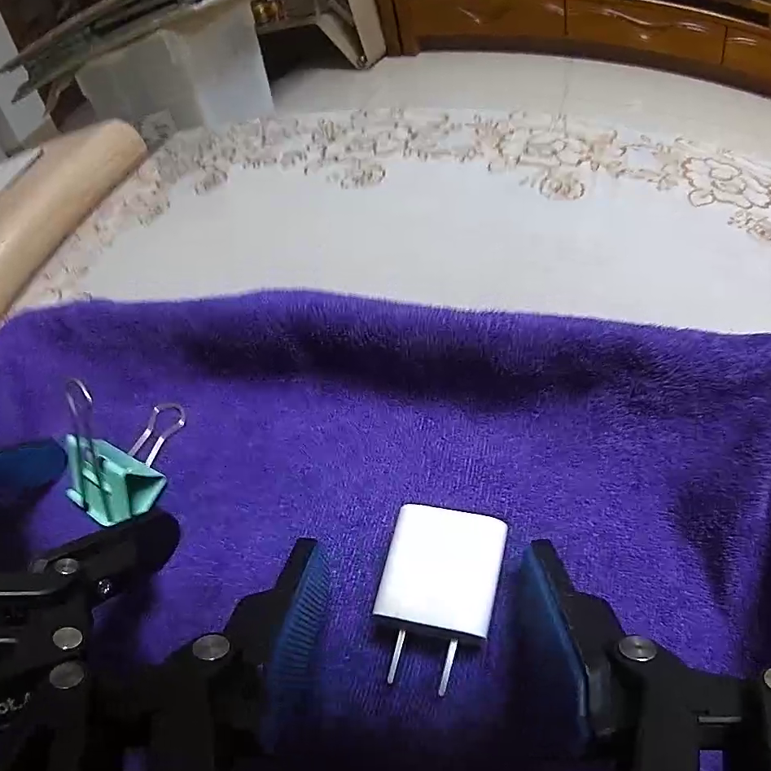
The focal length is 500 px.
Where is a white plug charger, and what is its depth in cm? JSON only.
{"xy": [443, 561], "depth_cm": 11.0}
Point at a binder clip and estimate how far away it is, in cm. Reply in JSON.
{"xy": [112, 484], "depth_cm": 14.4}
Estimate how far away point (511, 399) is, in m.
0.149
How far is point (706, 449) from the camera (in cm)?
12.7
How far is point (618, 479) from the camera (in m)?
0.138
